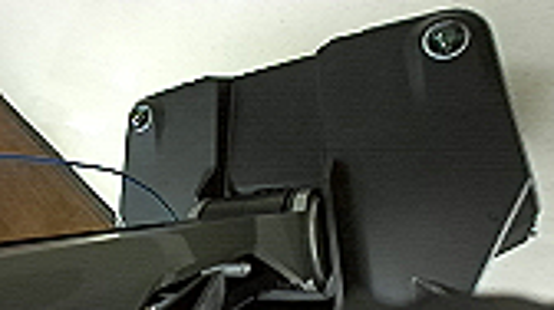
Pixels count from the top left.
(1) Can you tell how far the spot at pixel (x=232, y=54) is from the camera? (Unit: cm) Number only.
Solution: 85.4
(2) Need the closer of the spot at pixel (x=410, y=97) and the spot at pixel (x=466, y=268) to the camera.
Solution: spot at pixel (x=466, y=268)
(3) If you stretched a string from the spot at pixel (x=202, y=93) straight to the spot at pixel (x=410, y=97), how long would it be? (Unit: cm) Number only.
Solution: 35.4
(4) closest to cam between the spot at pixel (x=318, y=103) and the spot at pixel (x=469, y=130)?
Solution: spot at pixel (x=469, y=130)
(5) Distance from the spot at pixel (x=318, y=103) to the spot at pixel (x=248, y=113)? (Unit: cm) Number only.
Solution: 13.4
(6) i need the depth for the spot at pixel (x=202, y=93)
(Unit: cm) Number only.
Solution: 55.3
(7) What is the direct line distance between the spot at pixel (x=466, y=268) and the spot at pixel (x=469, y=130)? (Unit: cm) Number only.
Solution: 16.7
